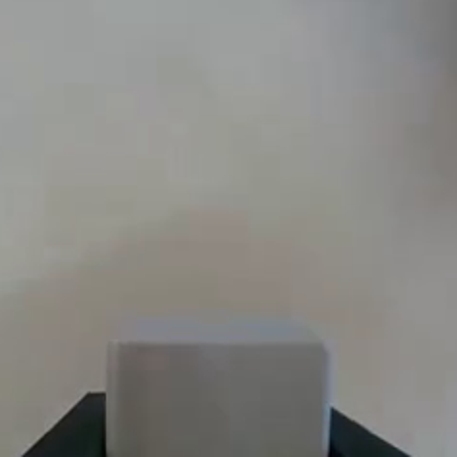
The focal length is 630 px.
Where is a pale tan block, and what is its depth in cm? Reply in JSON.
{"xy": [216, 386], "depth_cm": 8.2}
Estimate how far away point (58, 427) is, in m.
0.093
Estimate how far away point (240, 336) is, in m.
0.087
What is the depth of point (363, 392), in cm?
23.4
